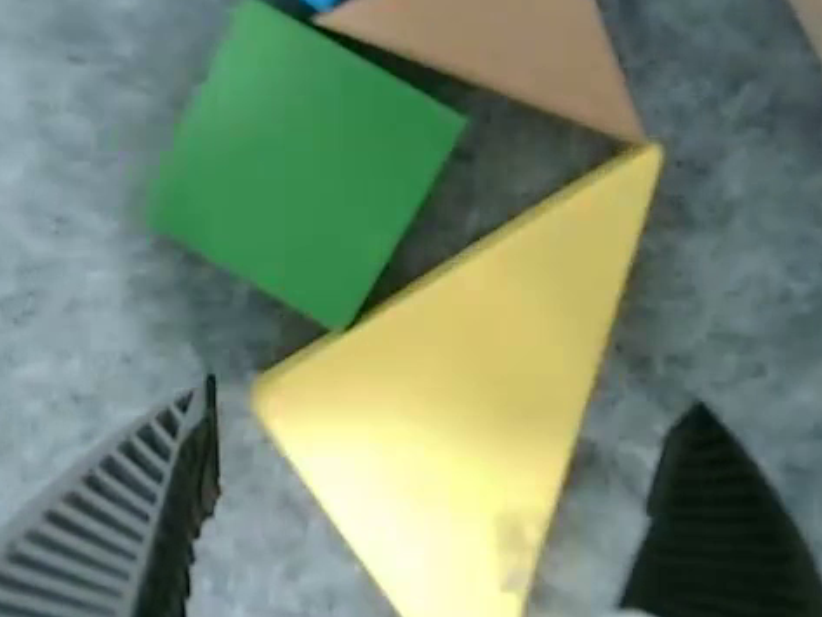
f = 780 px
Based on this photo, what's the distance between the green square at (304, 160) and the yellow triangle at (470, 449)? It comes to 5 centimetres.
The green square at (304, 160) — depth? The depth is 11 centimetres.
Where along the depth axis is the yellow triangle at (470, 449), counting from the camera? I'd estimate 12 centimetres.
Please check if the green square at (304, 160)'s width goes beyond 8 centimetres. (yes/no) No
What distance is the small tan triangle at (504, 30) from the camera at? It's about 10 centimetres away.
